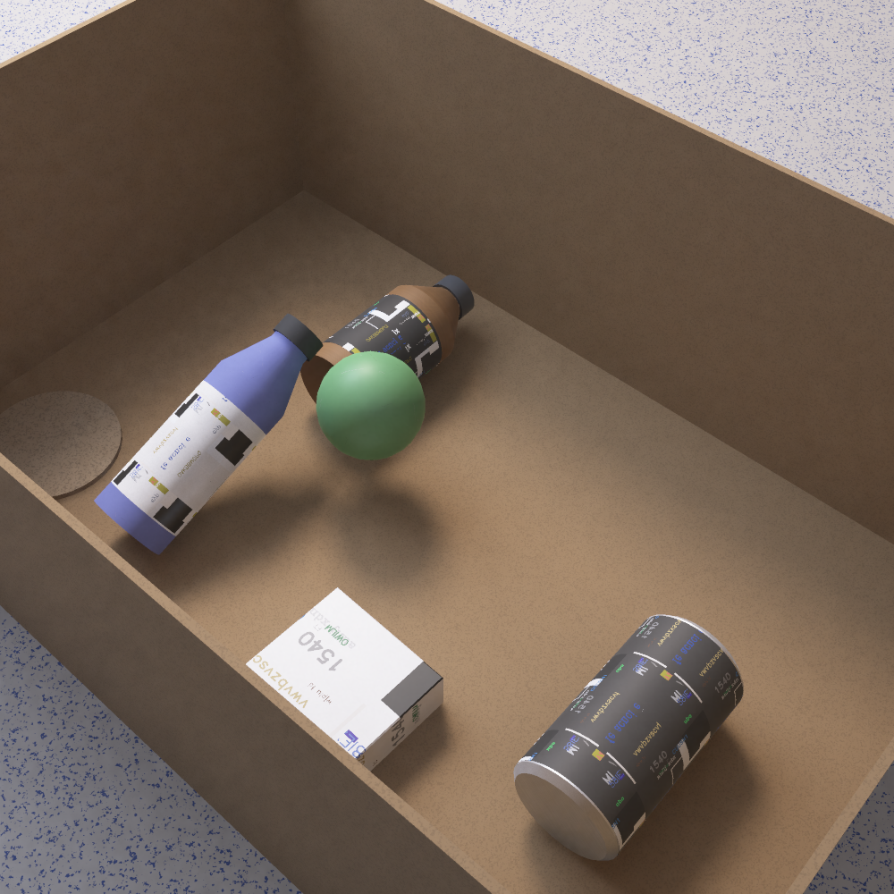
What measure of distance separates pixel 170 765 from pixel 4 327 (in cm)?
32.8

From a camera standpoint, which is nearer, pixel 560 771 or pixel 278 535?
pixel 560 771

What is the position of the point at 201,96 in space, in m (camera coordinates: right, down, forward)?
(-0.170, -0.243, 0.826)

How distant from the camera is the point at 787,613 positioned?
71.5 centimetres

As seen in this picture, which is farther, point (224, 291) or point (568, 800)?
point (224, 291)

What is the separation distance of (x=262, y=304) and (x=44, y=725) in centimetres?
34.9

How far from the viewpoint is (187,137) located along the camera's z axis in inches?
32.92

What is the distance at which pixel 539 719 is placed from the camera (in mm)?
669

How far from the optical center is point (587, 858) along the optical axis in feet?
2.031

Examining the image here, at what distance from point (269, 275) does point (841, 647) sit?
0.485m

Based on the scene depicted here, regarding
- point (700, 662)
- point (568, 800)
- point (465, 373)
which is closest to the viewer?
point (568, 800)

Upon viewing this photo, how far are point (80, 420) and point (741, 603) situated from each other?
1.463 ft

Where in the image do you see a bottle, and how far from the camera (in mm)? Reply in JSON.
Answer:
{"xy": [207, 436], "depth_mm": 708}

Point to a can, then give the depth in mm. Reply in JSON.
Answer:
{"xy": [628, 736], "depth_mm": 592}

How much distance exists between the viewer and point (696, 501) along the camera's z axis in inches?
30.23

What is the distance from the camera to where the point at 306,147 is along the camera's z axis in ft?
3.044

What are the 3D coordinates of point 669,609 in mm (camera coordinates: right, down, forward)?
(133, 97, 716)

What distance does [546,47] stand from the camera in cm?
110.7

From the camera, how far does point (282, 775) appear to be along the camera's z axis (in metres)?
0.491
